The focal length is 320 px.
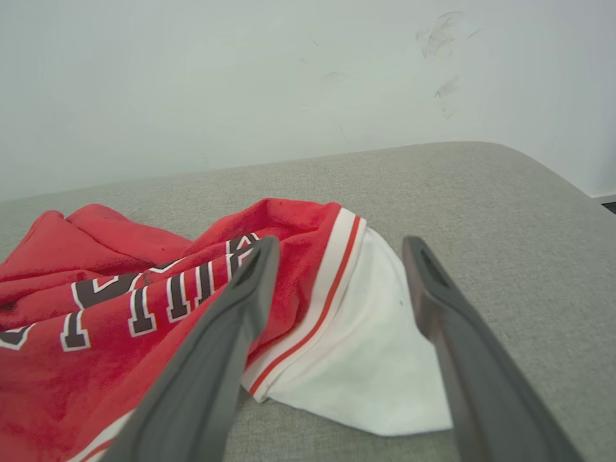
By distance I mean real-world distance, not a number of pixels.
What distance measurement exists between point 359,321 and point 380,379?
31 mm

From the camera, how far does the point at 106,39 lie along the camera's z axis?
1.651ft

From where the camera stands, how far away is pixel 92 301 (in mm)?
203

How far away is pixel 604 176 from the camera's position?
691mm

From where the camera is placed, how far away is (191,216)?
322 mm

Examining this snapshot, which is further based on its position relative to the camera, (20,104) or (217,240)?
(20,104)

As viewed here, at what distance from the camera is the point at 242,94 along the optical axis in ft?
1.832

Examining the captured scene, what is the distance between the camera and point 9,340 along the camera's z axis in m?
0.168

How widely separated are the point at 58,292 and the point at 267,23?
0.476 m

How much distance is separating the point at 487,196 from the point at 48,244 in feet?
1.249

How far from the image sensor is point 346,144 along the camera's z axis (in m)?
0.618

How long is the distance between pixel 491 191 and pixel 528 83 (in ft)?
1.417

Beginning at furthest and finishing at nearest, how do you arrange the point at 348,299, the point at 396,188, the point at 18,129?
the point at 18,129, the point at 396,188, the point at 348,299

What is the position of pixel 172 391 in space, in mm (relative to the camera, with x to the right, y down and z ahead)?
(-26, 31, 63)

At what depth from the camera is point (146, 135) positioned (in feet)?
1.949

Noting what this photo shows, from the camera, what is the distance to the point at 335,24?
49.9 centimetres

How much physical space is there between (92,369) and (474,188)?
0.336 m

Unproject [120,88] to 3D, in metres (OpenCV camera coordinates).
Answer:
(-0.315, -0.240, 0.547)

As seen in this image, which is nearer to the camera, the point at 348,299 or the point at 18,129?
the point at 348,299

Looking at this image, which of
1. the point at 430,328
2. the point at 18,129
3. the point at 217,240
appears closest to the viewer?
the point at 430,328

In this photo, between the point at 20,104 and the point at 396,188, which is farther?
the point at 20,104

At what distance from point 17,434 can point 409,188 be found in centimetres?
32.9

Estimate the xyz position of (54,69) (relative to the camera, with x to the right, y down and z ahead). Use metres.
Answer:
(-0.413, -0.263, 0.525)
